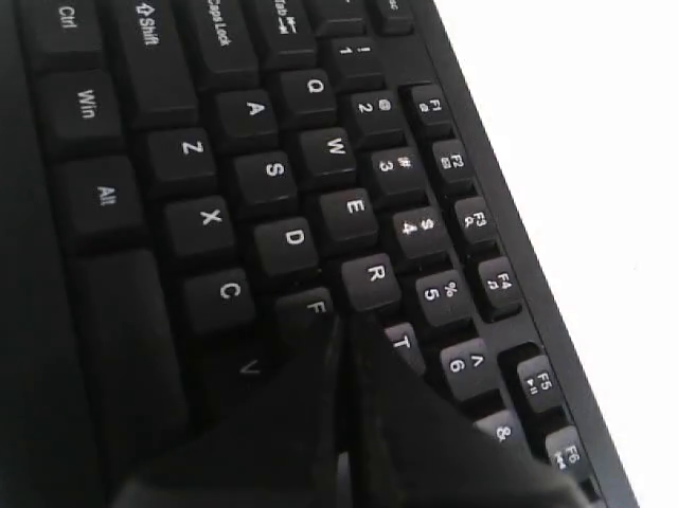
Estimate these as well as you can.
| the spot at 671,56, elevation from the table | 0.0 cm |
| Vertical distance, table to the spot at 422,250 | 2.4 cm |
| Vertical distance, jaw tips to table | 2.8 cm |
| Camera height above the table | 14.5 cm |
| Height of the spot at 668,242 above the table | 0.0 cm |
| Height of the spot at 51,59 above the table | 2.0 cm |
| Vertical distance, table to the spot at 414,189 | 2.4 cm |
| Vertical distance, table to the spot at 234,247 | 2.2 cm |
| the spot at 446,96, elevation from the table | 2.2 cm |
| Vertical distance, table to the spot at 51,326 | 1.8 cm |
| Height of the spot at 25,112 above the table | 1.8 cm |
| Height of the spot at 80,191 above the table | 2.1 cm |
